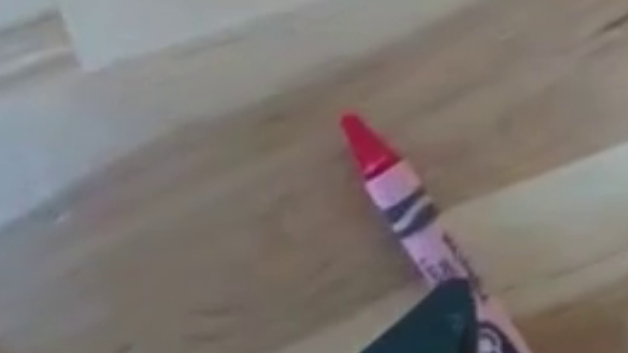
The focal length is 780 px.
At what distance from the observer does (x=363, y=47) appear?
14.4 centimetres

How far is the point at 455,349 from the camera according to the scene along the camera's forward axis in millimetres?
79

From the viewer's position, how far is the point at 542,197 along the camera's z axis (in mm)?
146

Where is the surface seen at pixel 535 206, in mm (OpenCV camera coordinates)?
(42, 6, 146)

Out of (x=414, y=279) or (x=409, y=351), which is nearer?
(x=409, y=351)

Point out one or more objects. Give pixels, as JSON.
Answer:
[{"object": "red paper-wrapped crayon", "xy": [486, 334]}]

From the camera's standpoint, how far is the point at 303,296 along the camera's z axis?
14.6 centimetres

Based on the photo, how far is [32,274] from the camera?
145 millimetres

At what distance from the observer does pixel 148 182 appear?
0.475ft

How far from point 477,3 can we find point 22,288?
0.093 meters

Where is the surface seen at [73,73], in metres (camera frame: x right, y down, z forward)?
(-0.039, -0.017, 0.144)

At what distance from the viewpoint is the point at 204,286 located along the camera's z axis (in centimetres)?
14.6

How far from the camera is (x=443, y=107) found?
0.474 feet

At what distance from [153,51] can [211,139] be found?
0.058 ft

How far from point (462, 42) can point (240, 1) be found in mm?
40

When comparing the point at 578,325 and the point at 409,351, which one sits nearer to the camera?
the point at 409,351

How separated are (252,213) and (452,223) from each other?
0.036 m
